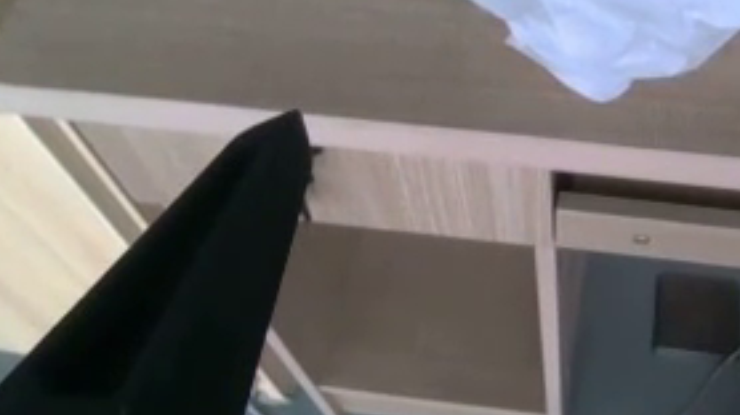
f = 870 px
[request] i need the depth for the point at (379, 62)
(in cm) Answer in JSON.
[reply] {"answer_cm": 49.6}
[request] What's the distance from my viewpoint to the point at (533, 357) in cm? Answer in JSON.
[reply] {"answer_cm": 101.9}
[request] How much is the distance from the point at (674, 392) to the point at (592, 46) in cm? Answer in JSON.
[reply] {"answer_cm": 81.3}
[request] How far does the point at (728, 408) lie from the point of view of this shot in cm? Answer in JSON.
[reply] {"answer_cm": 104.9}
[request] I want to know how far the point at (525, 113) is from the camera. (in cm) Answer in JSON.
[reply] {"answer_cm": 46.1}
